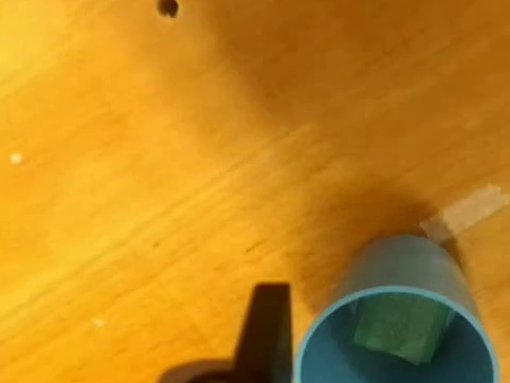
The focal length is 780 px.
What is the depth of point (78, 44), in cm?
33.7
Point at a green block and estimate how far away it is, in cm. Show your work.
Location: (402, 327)
Edges: (354, 310), (442, 337)
Size in the image = √((442 − 354)² + (337 − 310)²) = 92 px
True size ≈ 4.1 cm
Distance = focal length × true size ÷ size in the image = 780 × 4.1 ÷ 92 = 34.8 cm
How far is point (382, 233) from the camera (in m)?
0.355
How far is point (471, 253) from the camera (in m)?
0.354
